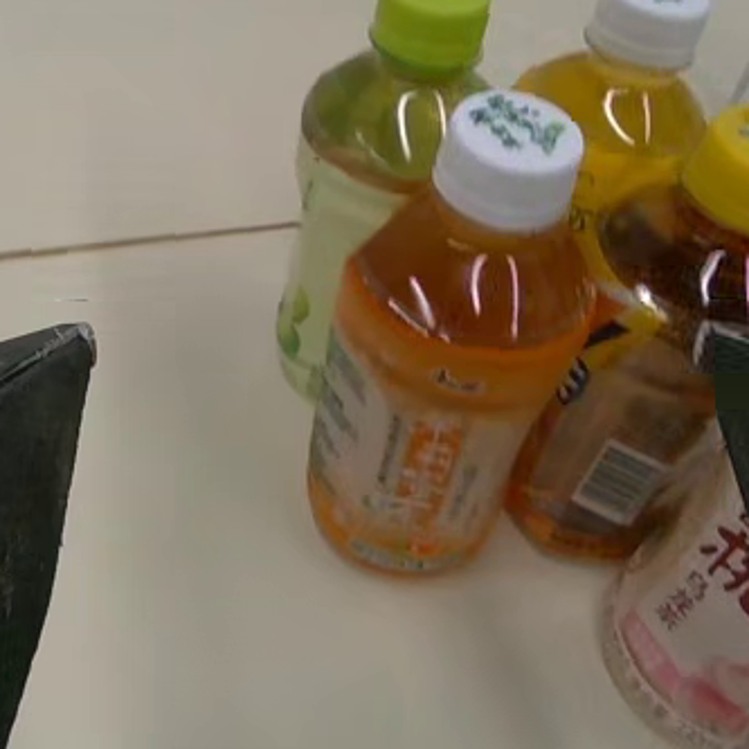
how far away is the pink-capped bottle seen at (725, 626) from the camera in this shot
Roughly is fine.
21 cm
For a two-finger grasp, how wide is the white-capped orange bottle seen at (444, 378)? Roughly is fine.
6 cm
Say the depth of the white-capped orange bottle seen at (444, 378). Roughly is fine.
20 cm
